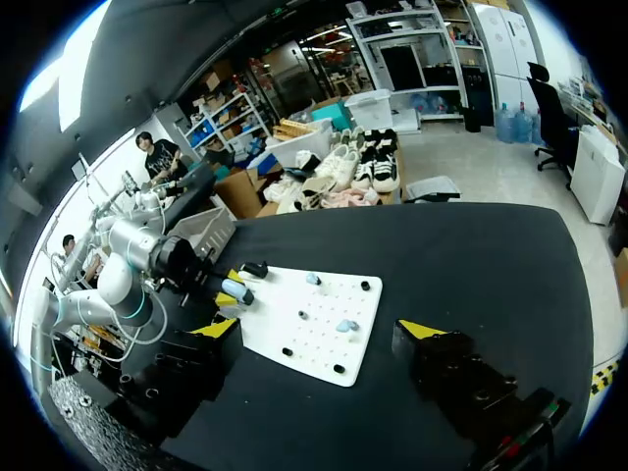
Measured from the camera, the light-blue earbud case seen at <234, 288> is 0.322m away.
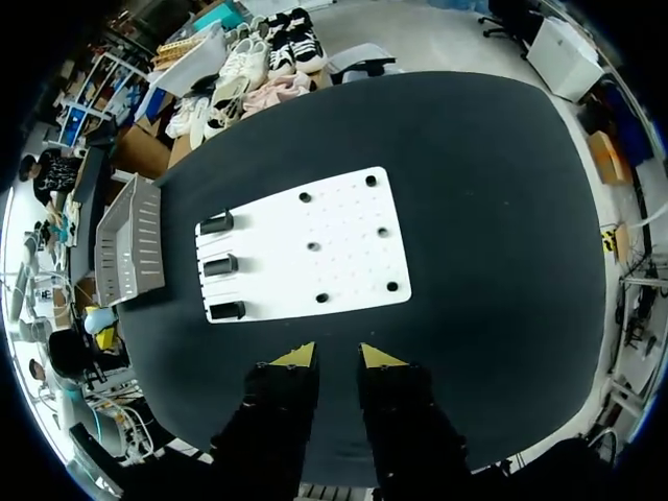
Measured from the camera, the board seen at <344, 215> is 0.250m away.
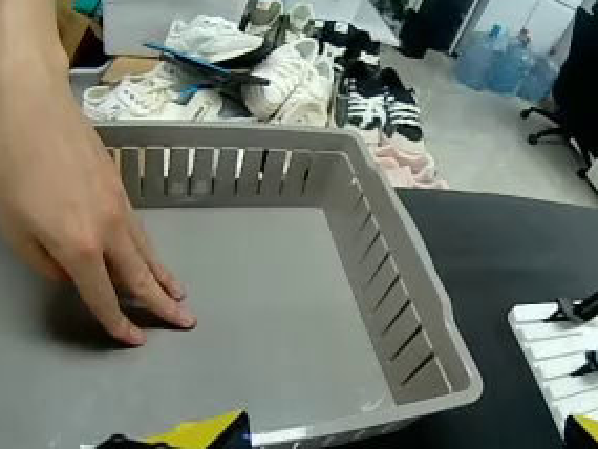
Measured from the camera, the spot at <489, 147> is 2.262m away.
